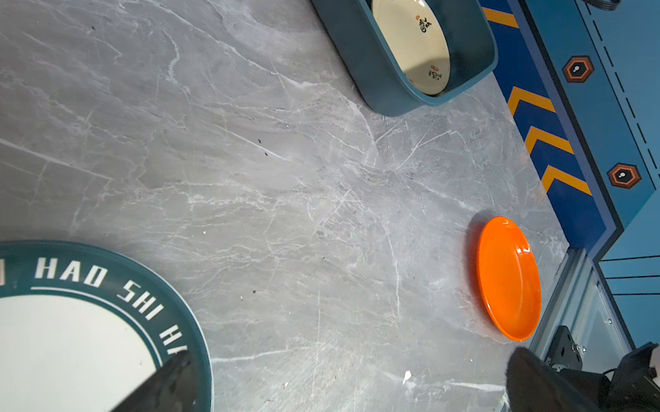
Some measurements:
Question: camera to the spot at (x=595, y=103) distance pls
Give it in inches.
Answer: That's 20.5in.

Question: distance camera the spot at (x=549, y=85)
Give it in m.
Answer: Approximately 0.561m.

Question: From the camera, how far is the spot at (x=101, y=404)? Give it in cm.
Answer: Close to 19.4cm.

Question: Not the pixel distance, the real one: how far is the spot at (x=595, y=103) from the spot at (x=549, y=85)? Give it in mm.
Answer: About 82mm apart.

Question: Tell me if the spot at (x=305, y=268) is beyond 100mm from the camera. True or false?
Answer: True

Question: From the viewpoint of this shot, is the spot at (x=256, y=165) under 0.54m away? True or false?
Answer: True

